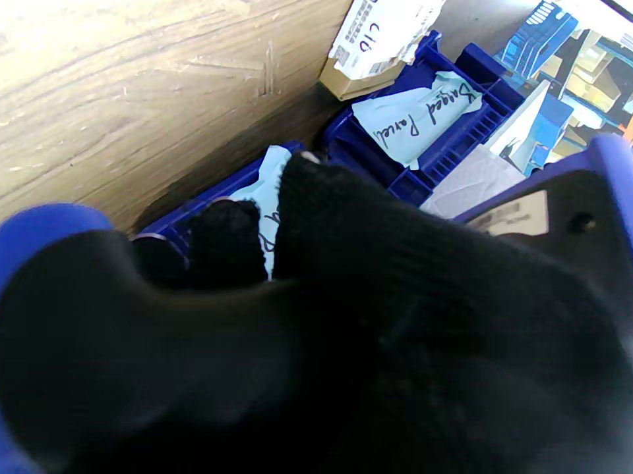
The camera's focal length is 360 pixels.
- I need to know which of the surface at <456, 146> and the surface at <274, 95> is farther from the camera.
- the surface at <456, 146>
- Tell me how far into the scene the surface at <355, 64> sits, measured from the camera.
- 30.6 centimetres
- I'd like the distance from the camera to the surface at <419, 103>.
- 41.7 centimetres
